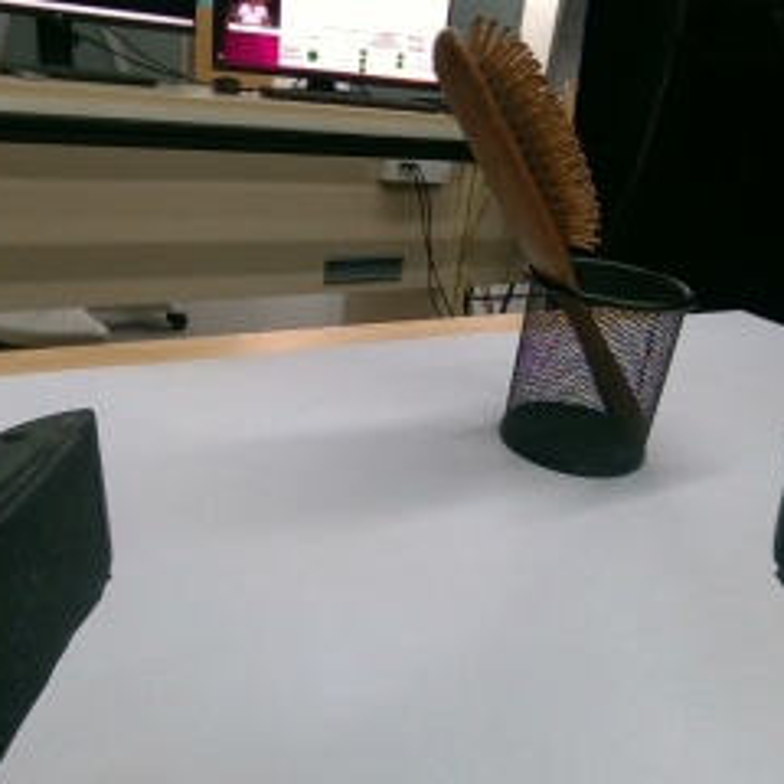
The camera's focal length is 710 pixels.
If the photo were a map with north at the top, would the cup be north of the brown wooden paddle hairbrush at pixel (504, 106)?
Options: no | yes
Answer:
no
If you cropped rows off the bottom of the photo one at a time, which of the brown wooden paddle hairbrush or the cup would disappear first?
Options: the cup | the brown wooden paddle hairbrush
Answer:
the cup
